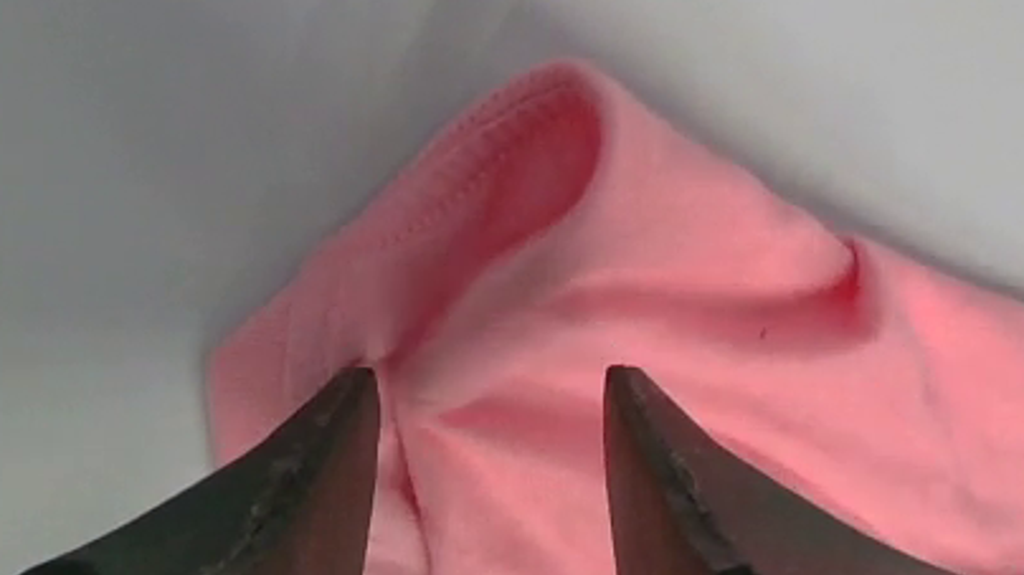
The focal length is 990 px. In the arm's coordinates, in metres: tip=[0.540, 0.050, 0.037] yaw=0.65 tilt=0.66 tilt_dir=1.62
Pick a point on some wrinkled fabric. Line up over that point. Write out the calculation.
Wrinkled fabric: at (566, 239)
Going straight down, the gripper lands at: (447, 351)
Gap right in the picture ≈ 0.020 m
Gap up in the picture ≈ 0.018 m
Picture right, in the arm's axes = (cos(yaw), sin(yaw)) = (cos(0.65), sin(0.65)) = (0.796, 0.605)
Picture up, in the arm's axes = (-sin(yaw), cos(yaw)) = (-0.605, 0.796)
Move = gap right × picture right + gap up × picture up = 0.020 × (0.796, 0.605) + 0.018 × (-0.605, 0.796) = (0.005, 0.026) m
Goal = tip + move = (0.540, 0.050) + (0.005, 0.026) = (0.545, 0.076) m
Length of the move = √(0.005² + 0.026²) = 0.026 m
Already lined up (within 0.02 m)? 0.026 ≥ 0.02, so no
